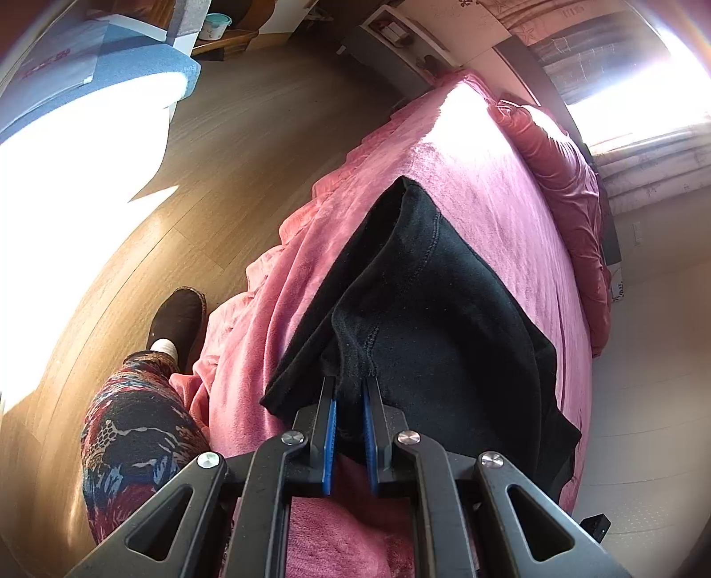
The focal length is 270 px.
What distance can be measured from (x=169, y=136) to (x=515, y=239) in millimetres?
840

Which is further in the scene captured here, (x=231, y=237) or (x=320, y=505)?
(x=231, y=237)

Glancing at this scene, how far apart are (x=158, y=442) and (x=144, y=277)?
48.6cm

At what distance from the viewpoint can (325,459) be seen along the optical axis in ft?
0.238

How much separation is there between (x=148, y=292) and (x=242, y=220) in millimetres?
280

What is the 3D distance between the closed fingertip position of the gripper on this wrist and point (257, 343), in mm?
78

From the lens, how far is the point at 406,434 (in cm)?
7.8

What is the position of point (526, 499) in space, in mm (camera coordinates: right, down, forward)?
(45, 48, 47)

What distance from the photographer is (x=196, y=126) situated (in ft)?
1.808

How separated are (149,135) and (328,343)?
48.9 cm

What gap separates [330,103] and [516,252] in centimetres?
95.8

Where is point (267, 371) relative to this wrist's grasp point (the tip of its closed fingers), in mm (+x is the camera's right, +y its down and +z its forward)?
(-48, 0, 21)

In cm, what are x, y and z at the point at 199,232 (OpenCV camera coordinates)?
(-33.7, -17.6, 53.4)

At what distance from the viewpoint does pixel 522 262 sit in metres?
0.388

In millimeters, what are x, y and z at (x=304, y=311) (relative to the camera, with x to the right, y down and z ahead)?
(-30, 0, 180)

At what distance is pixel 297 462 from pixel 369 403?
36 millimetres

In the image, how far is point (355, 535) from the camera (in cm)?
11.6

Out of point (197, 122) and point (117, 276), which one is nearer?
point (117, 276)

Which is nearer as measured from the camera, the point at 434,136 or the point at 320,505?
the point at 320,505

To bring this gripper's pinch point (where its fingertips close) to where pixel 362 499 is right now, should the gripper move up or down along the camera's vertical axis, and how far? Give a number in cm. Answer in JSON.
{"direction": "down", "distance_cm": 6.9}

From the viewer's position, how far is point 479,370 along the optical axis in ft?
0.612

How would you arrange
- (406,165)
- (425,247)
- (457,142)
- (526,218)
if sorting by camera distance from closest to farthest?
(425,247)
(406,165)
(457,142)
(526,218)

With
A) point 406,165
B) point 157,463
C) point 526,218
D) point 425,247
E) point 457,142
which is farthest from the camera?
point 526,218

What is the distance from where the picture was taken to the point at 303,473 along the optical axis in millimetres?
67

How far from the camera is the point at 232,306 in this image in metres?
0.337

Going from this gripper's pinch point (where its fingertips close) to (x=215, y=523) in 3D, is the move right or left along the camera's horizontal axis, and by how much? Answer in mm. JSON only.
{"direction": "left", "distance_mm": 33}

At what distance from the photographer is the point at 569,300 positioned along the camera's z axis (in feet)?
2.306
